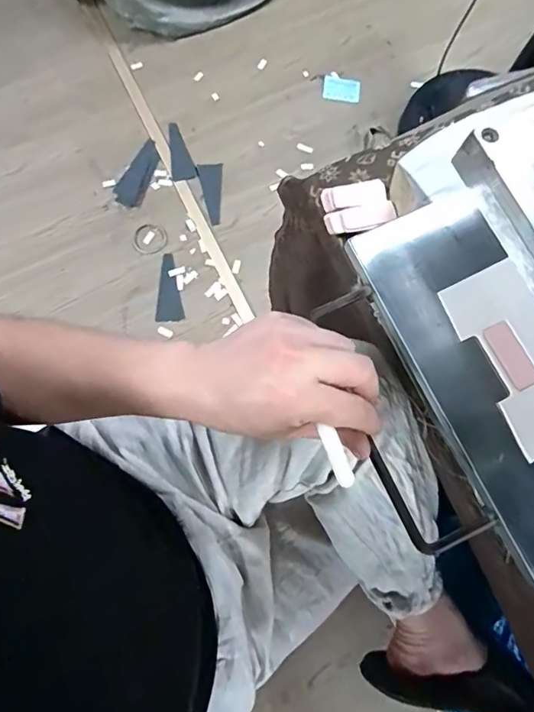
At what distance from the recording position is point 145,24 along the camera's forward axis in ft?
4.467

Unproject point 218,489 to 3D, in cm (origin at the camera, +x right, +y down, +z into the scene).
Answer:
(-5.1, 13.8, 50.6)

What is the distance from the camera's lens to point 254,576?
0.527 m

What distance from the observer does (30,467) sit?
1.562 ft

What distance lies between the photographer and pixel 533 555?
32.8cm

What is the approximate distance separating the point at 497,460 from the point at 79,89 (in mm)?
1548

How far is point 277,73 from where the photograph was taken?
1.383 m

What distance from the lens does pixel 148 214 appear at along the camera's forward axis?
4.265 ft

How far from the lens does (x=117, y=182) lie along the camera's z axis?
1322 millimetres

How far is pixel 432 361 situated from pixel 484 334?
42 millimetres

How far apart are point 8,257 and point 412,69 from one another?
1.237 meters

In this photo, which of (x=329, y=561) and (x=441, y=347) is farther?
(x=329, y=561)

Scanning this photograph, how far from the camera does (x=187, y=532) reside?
19.14 inches

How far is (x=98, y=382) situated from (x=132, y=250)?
997 millimetres

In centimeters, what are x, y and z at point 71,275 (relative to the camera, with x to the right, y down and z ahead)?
(-51.0, -21.1, 125.9)

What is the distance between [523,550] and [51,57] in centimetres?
171.0

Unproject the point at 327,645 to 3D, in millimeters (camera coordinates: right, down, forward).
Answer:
(133, 637, 1079)

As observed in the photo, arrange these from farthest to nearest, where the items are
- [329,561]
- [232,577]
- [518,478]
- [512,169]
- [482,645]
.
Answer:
[482,645] > [329,561] > [232,577] > [518,478] > [512,169]

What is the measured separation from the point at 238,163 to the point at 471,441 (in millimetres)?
1163

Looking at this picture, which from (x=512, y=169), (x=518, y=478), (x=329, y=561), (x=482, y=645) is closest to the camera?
(x=512, y=169)

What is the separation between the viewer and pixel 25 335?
1.244 feet
